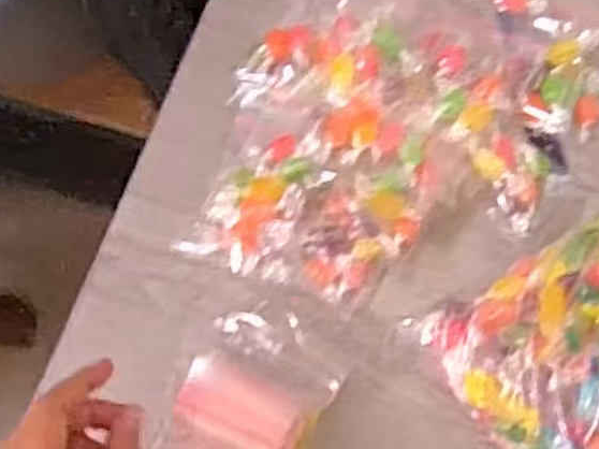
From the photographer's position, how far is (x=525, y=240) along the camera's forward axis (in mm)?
465

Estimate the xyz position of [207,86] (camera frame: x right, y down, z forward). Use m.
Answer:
(-0.053, -0.082, 0.507)

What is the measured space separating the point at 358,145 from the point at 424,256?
0.237ft

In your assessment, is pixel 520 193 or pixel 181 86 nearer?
pixel 520 193

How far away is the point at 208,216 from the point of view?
0.463 metres

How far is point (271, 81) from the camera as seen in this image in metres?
0.482

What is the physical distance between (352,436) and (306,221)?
0.118m

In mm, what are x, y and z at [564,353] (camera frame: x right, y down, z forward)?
(123, 60, 374)

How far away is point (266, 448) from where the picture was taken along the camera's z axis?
432 millimetres

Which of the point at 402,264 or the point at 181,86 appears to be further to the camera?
the point at 181,86

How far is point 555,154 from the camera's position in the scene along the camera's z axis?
0.477 metres

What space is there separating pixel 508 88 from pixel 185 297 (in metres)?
0.217

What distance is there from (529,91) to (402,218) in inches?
4.31

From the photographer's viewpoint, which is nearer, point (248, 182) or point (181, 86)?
point (248, 182)

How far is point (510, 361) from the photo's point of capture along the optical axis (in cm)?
39.4

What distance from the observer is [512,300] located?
16.04 inches

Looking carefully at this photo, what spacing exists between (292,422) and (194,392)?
2.06 inches

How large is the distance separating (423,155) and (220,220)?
0.378 ft

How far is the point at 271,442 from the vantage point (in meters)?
0.432

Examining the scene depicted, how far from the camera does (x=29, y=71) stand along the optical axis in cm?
81.5

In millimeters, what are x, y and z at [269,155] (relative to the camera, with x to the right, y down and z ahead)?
(-15, -38, 464)
